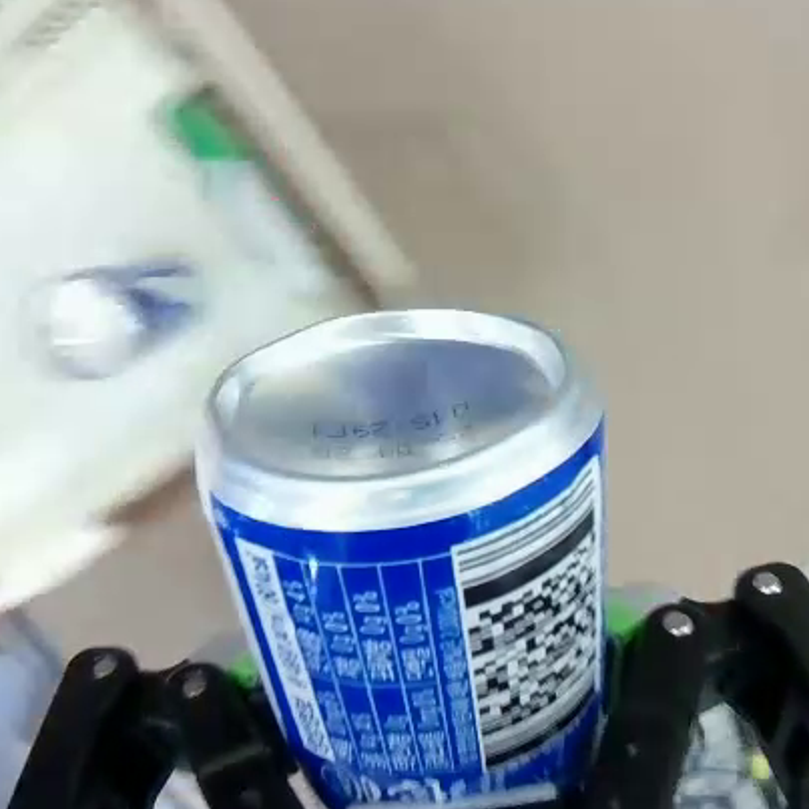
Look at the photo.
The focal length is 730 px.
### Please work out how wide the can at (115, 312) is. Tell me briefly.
The breadth of the can at (115, 312) is about 6.3 cm.

